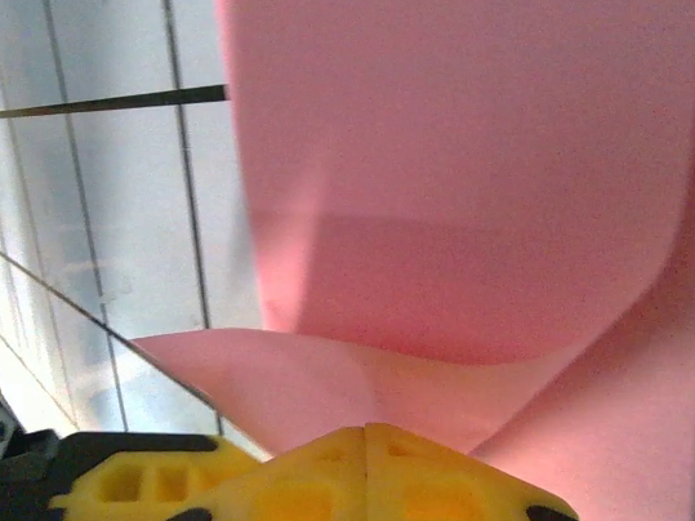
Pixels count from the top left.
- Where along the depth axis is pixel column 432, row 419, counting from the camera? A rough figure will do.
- The camera is 4 in from pixel column 432, row 419.
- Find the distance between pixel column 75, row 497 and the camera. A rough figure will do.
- 5 in, roughly.
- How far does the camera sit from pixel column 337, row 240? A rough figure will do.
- It's about 4 in away.
